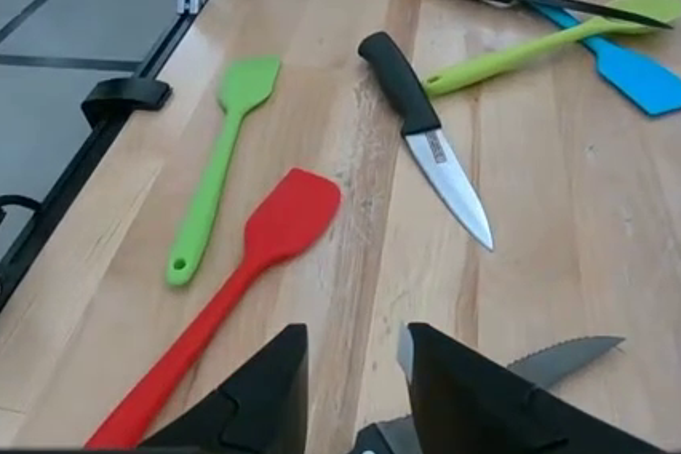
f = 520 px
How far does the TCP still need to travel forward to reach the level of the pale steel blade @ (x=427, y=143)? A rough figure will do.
8 inches.
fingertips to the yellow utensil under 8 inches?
No.
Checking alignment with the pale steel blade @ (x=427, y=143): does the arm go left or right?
Right.
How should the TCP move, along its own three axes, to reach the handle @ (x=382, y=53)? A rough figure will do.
2 inches to the right; 2 inches up; 11 inches forward.
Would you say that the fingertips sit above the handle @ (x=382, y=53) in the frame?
No.
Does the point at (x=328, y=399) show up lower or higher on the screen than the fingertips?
Lower.
